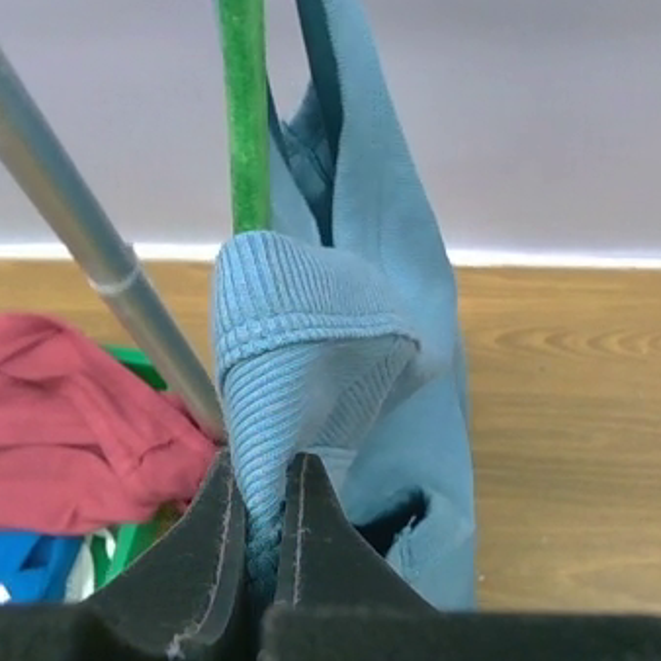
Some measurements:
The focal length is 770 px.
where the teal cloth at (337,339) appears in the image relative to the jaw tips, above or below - above
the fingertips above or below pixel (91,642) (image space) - above
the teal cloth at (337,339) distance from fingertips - 34 mm
